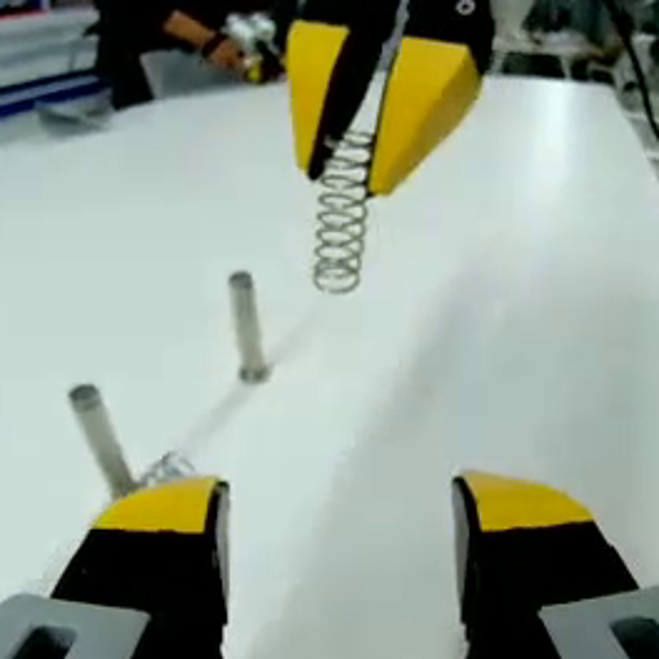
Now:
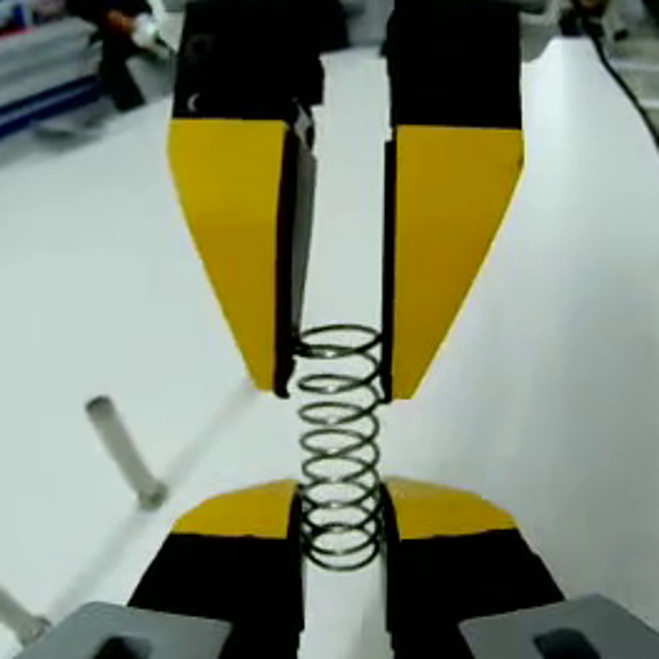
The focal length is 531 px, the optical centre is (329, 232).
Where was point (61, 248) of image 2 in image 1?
[54, 230]
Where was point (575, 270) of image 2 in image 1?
[582, 309]
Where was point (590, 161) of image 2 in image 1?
[600, 203]
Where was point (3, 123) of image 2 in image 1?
[9, 102]
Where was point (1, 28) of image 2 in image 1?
[17, 7]
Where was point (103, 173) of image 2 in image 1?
[105, 162]
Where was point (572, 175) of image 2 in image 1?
[582, 216]
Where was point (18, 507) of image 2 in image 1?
out of view
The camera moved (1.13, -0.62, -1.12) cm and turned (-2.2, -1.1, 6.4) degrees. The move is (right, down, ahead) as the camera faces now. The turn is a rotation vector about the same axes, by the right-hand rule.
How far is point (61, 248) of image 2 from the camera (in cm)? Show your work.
In image 1: (54, 230)
Lens distortion: too large to triangulate
Estimated depth: about 49.1 cm
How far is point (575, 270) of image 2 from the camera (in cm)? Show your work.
In image 1: (582, 309)
Lens distortion: too large to triangulate
Estimated depth: about 31.7 cm
